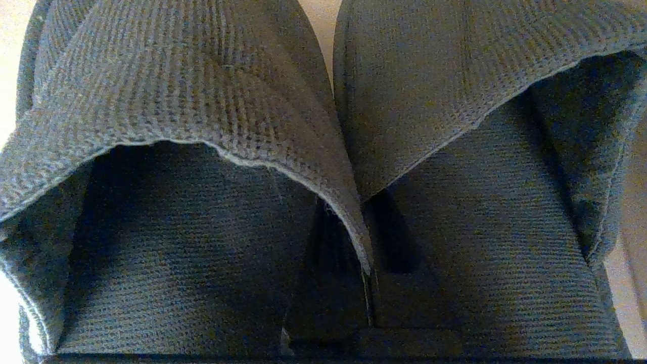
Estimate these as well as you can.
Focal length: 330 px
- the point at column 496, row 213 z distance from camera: 14.8 cm
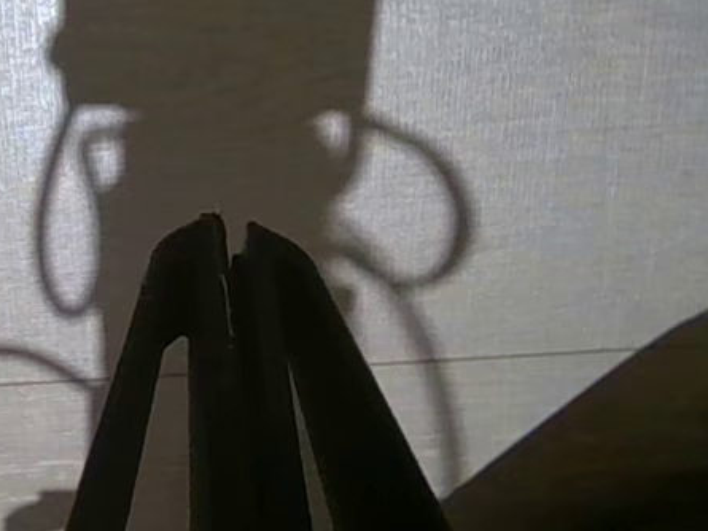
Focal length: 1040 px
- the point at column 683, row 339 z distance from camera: 51.8 cm
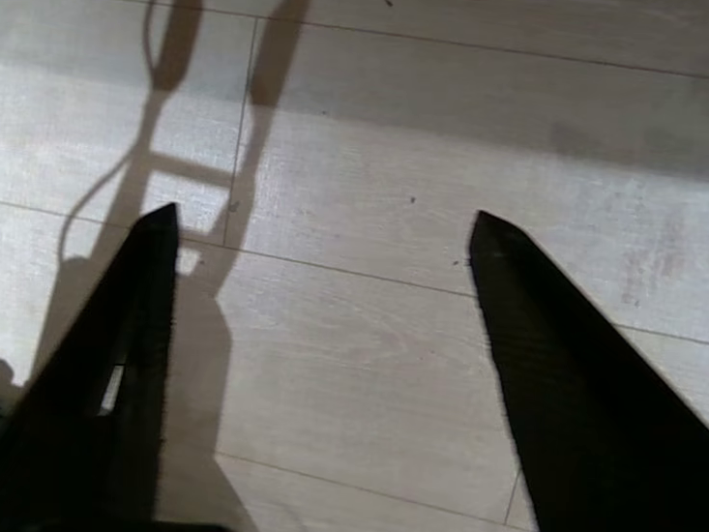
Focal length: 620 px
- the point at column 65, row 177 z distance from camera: 54.5 cm
